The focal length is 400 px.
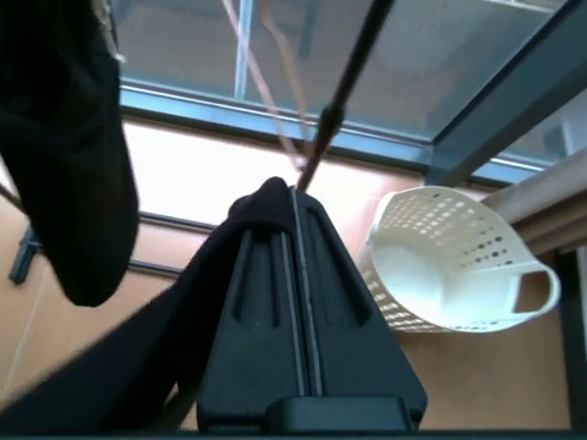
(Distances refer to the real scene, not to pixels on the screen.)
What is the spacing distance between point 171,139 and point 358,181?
643 millimetres

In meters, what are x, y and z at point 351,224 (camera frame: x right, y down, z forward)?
(0.184, 0.013, 1.312)

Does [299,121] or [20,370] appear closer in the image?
[20,370]

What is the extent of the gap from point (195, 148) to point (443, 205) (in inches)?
30.77

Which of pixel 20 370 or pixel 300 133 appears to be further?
pixel 300 133

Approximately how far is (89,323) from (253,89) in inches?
35.10

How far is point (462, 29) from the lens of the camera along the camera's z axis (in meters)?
1.037

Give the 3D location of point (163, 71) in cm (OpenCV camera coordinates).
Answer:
(-42.7, -48.8, 127.1)

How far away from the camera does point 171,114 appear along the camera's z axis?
129.7 cm

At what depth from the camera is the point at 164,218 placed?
3.912 feet

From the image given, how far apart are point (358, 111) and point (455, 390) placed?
912 mm

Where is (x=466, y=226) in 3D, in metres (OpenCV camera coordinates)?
(0.467, 0.018, 1.130)

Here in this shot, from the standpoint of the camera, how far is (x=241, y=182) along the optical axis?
1288 mm

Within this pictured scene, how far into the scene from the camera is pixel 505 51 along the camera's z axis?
108.3 centimetres

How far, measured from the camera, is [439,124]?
4.522 feet

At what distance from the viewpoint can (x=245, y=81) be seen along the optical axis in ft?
4.300

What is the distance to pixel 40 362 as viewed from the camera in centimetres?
101.2

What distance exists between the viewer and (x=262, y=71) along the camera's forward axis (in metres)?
1.277

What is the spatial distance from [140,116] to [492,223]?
1110 millimetres

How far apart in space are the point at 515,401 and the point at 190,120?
1324 millimetres
